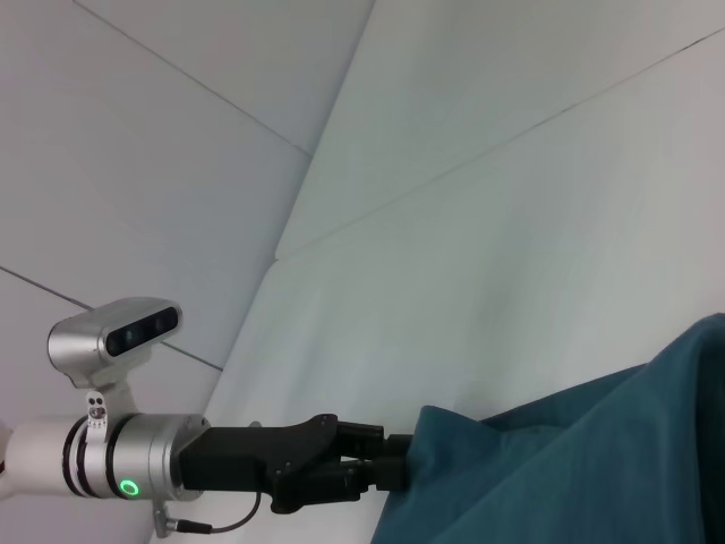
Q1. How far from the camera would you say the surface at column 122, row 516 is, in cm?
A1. around 90.5cm

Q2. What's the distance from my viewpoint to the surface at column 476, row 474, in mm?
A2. around 402mm

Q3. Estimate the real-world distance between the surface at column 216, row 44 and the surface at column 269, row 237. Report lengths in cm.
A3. around 30.6cm

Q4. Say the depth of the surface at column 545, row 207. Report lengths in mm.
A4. around 514mm

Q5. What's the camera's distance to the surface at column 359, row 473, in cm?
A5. around 42.7cm

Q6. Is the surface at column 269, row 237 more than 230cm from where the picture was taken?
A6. no

